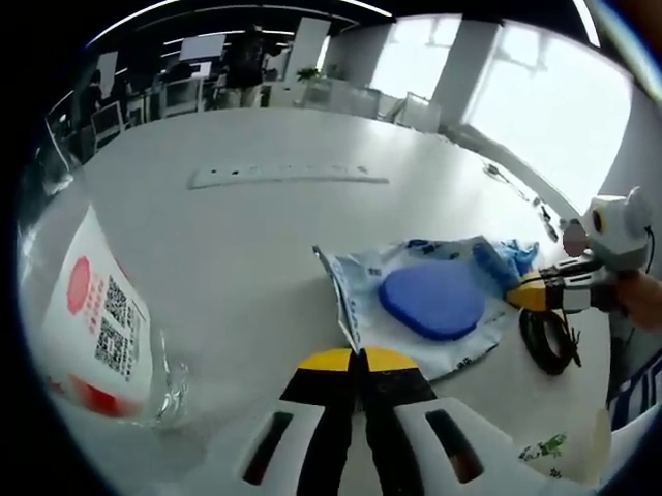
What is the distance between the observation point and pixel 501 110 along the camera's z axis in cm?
156.6

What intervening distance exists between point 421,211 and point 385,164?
0.152 meters

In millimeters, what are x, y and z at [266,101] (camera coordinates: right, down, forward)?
(-1048, -1882, 2074)

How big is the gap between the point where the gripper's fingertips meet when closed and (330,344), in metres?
0.016

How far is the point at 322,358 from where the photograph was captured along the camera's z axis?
0.093m

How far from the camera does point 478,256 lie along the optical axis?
8.56 inches

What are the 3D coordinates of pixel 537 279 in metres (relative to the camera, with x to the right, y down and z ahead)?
(0.195, 0.026, 0.168)

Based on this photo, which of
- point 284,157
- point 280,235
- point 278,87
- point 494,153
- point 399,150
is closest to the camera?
point 280,235

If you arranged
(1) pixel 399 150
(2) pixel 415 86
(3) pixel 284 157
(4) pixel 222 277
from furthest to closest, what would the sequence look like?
1. (2) pixel 415 86
2. (1) pixel 399 150
3. (3) pixel 284 157
4. (4) pixel 222 277

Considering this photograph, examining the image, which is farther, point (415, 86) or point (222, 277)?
point (415, 86)

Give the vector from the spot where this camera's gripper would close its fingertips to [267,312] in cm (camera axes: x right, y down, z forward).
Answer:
(-5.4, -1.1, 1.2)

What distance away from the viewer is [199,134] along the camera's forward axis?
337mm

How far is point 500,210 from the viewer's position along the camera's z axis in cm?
43.3

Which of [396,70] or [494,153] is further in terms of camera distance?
[396,70]

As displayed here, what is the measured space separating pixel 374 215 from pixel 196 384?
0.237 meters

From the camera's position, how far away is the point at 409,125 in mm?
1667

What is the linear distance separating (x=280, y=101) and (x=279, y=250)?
2789 mm

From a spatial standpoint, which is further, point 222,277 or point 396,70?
point 396,70

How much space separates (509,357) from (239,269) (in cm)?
25.2

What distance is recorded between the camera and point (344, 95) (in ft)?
4.977

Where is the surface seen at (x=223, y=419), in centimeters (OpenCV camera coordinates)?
(-7.0, 9.1, 8.0)

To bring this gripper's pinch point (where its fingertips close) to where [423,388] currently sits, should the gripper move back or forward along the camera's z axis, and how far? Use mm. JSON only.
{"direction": "back", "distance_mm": 57}

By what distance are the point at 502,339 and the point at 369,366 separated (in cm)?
16.6

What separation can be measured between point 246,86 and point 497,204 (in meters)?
2.481

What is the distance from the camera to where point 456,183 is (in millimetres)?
455

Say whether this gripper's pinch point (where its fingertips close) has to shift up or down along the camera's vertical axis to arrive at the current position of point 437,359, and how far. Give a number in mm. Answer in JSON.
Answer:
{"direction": "down", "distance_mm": 22}

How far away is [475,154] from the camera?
1.080 meters
